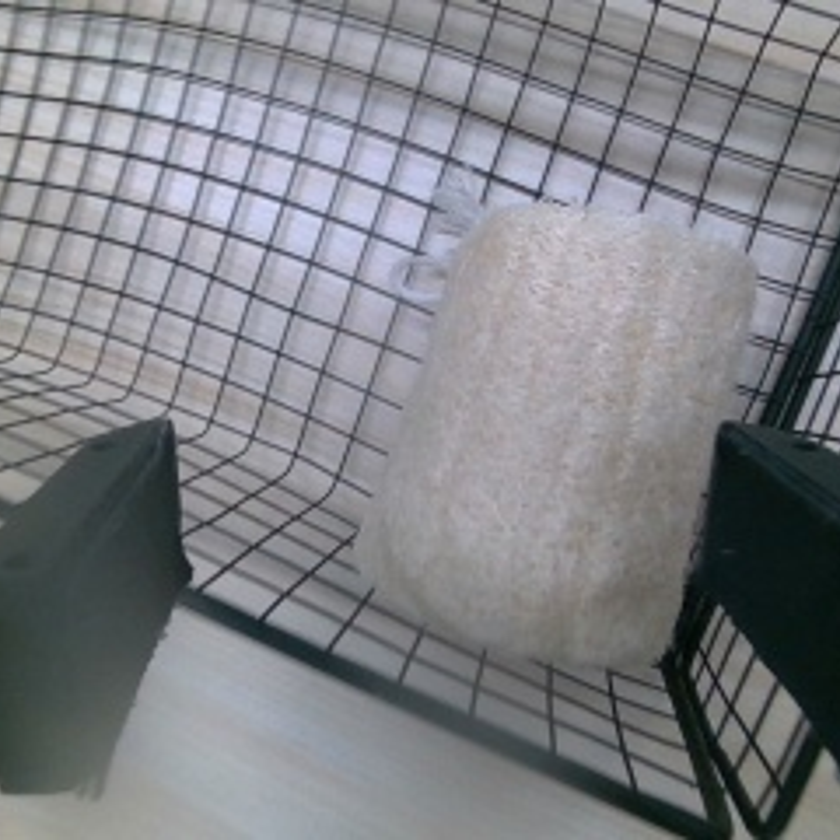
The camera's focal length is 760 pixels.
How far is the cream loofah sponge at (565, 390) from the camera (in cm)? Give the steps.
Physical size ≈ 7.9 cm
Edge pixels: (510, 655), (604, 210)
Apparent size = √((604 - 510)² + (655 - 210)²) = 455 px
Distance from the camera = focal length · physical size / apparent size = 760 · 7.9 / 455 = 13.2 cm
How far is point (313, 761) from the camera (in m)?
0.211
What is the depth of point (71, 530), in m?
0.072
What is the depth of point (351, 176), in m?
0.203
